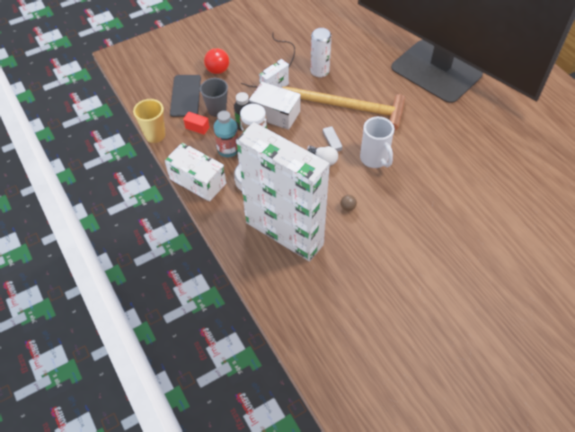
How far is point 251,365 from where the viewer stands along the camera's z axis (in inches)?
84.89

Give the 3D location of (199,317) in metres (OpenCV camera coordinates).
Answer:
(-0.322, 0.368, 2.262)

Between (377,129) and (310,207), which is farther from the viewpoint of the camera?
(377,129)

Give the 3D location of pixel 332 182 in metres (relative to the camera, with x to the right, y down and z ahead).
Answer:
(0.113, -0.084, 1.549)

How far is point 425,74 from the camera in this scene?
174.8cm

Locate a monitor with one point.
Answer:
(479,40)

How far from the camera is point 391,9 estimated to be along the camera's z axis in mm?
1735

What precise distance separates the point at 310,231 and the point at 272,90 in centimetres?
49.5

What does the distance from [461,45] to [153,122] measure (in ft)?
2.718

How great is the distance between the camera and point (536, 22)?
144.2 centimetres

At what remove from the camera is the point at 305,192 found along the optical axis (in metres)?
1.218

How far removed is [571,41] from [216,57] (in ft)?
6.233

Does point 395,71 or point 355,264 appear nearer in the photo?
point 355,264

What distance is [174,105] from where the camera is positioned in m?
1.691

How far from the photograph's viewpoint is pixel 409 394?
124.5 cm

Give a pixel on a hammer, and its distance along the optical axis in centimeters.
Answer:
[356, 103], 166.8 centimeters

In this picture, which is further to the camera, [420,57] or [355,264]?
[420,57]

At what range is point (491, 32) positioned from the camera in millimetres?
1548

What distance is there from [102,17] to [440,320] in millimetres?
2606
